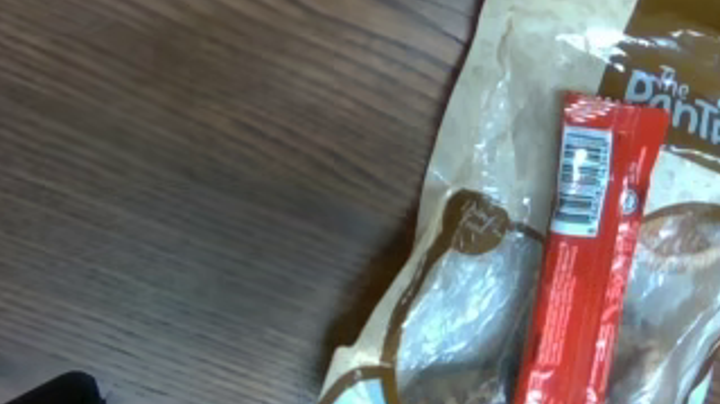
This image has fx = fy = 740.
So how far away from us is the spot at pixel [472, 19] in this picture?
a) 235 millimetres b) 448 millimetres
a
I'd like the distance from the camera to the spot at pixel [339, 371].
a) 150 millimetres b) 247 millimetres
b
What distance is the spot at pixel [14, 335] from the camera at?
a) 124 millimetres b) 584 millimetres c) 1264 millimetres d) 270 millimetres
d
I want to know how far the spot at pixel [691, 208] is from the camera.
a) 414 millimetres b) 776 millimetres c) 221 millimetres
c
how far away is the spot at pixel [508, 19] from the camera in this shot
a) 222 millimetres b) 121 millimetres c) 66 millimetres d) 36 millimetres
a
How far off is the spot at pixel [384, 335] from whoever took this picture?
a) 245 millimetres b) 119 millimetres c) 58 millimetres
a
